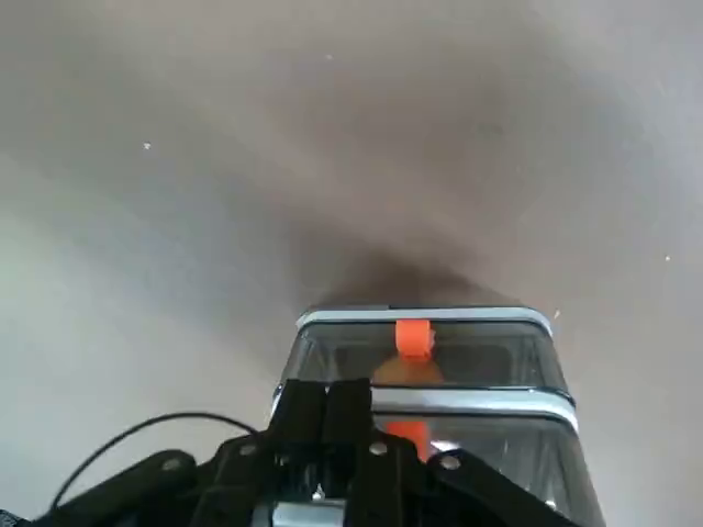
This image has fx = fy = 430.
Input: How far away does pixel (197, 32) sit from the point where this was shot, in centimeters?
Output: That's 14.9 cm.
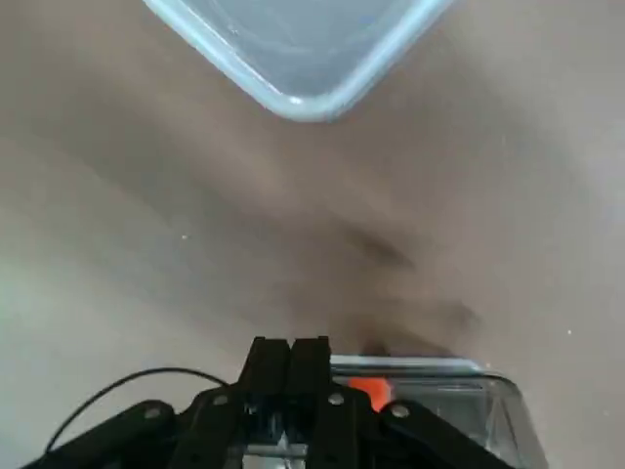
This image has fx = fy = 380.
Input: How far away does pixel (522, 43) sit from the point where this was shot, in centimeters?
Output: That's 13.9 cm.
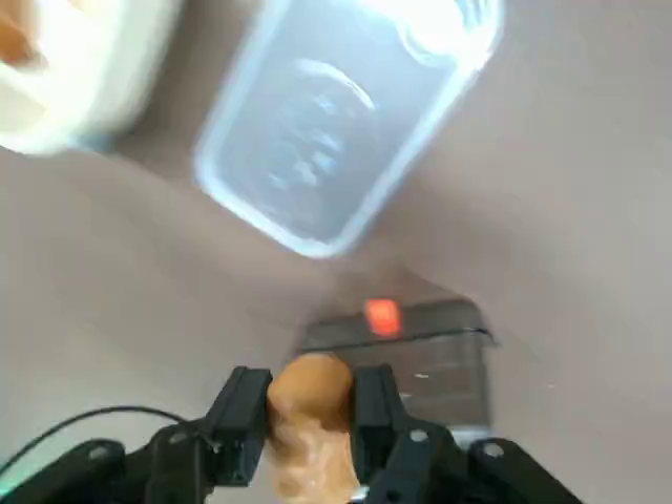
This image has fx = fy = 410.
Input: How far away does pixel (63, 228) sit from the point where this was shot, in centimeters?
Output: That's 29.6 cm.
